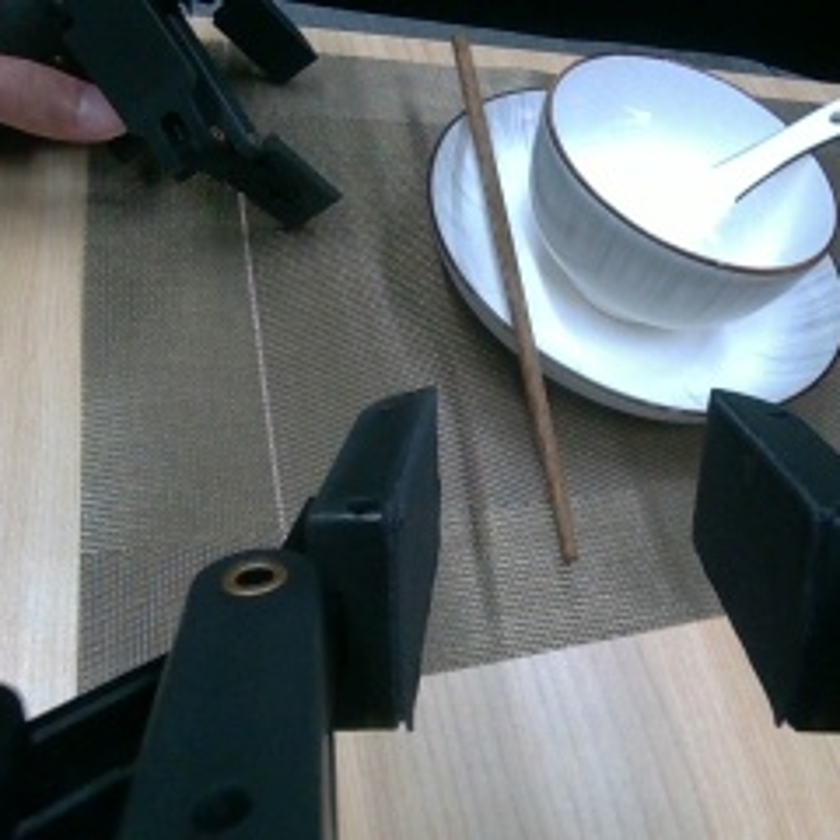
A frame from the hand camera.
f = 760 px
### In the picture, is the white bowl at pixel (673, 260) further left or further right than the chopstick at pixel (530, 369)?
right

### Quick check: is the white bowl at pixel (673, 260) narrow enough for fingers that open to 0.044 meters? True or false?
False

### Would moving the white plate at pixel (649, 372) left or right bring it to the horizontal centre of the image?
left

